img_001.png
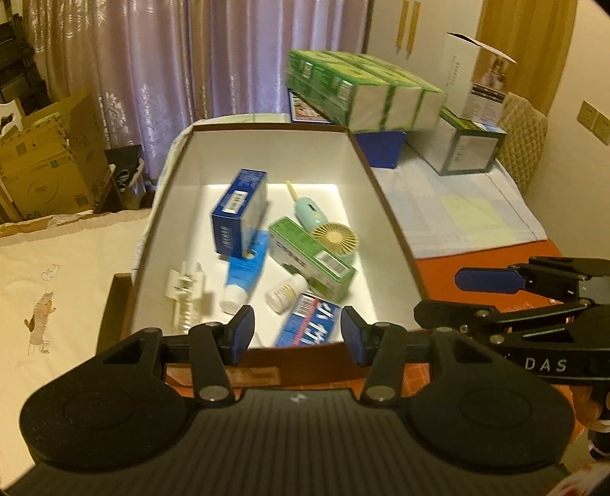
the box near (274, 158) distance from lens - 18.6 in
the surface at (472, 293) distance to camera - 15.4 in
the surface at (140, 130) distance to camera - 54.6 in
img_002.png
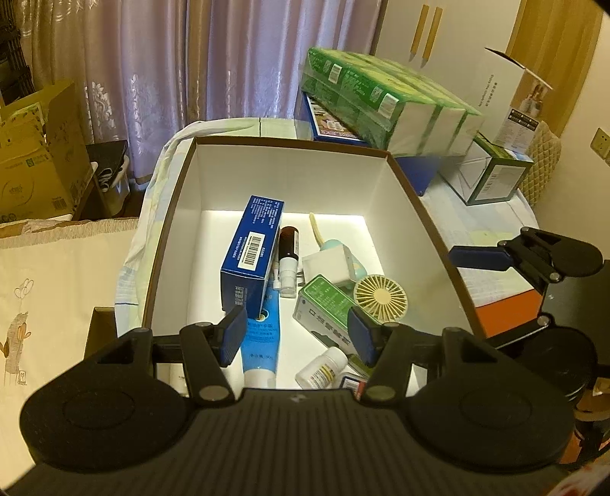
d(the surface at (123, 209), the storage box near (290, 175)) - 54.0 in
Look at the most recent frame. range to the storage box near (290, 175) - 14.6 in
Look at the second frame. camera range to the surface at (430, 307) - 10.4 in
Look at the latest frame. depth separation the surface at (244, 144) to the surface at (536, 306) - 2.2 in
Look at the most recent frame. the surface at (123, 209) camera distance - 53.0 in
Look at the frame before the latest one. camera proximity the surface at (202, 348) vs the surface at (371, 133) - the surface at (202, 348)
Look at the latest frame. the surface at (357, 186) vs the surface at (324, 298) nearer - the surface at (324, 298)
